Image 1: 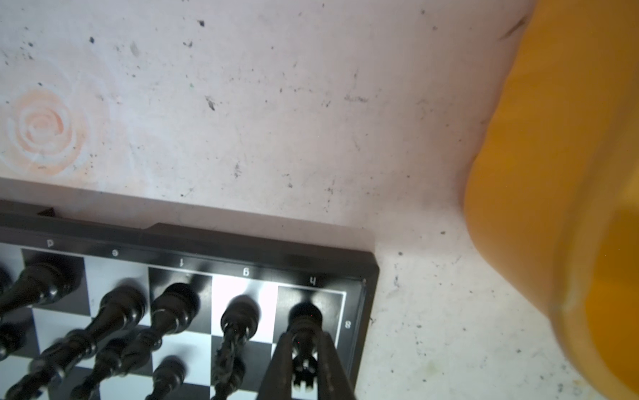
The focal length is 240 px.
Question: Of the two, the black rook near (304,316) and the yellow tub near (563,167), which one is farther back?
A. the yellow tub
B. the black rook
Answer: B. the black rook

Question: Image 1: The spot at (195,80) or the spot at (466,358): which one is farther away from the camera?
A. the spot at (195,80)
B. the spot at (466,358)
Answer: B. the spot at (466,358)

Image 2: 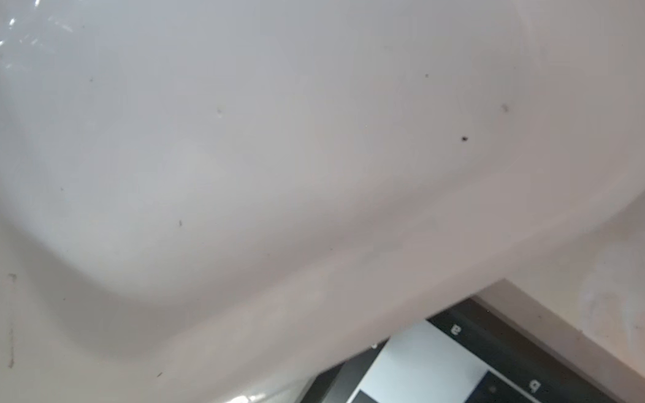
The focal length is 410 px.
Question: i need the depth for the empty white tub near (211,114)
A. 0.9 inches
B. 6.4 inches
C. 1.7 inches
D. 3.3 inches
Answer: B. 6.4 inches

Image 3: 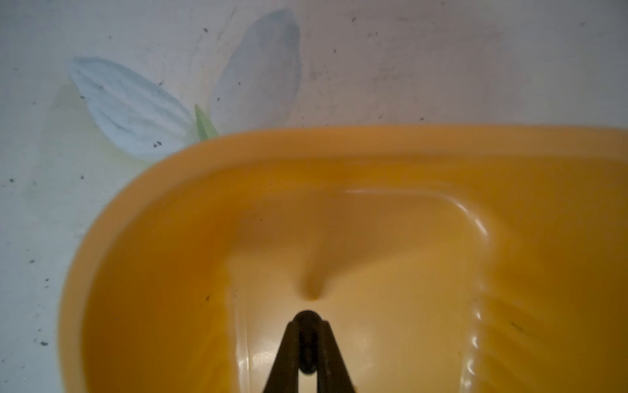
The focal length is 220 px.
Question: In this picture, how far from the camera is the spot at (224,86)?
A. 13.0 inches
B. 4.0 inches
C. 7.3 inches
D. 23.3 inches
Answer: B. 4.0 inches

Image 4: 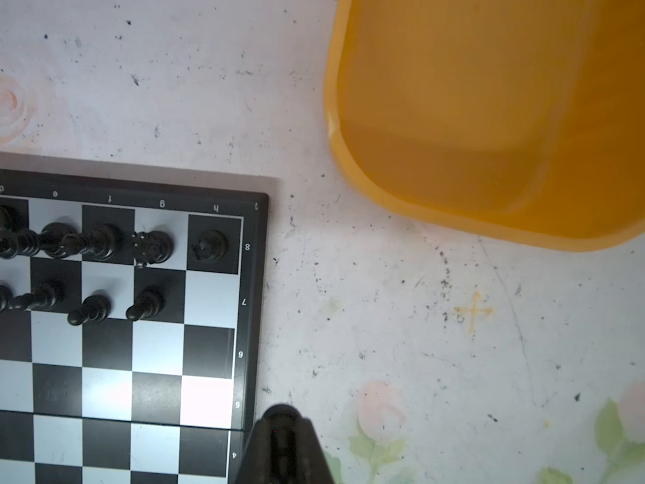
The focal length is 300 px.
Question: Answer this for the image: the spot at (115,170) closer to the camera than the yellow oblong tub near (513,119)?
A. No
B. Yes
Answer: B. Yes

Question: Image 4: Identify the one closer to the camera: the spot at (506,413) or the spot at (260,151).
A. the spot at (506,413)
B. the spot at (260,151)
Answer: B. the spot at (260,151)

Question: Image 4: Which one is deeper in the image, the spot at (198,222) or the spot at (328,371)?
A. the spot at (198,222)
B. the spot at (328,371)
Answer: B. the spot at (328,371)

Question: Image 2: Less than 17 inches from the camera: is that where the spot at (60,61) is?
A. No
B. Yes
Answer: B. Yes

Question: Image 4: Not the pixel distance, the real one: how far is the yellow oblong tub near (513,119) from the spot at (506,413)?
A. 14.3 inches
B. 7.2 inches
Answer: B. 7.2 inches

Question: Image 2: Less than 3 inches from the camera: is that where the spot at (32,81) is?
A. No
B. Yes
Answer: A. No

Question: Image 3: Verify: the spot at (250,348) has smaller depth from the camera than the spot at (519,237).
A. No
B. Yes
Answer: A. No

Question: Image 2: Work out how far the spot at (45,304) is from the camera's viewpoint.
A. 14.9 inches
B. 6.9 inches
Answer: B. 6.9 inches

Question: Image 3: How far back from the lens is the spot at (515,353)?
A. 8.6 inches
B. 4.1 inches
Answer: B. 4.1 inches

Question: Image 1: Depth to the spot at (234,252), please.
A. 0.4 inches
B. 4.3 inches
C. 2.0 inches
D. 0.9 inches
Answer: B. 4.3 inches

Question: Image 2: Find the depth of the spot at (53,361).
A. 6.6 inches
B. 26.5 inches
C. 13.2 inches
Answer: A. 6.6 inches

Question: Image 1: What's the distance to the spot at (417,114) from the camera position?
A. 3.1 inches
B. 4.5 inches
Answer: B. 4.5 inches

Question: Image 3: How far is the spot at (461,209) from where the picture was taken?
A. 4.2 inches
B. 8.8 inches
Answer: A. 4.2 inches

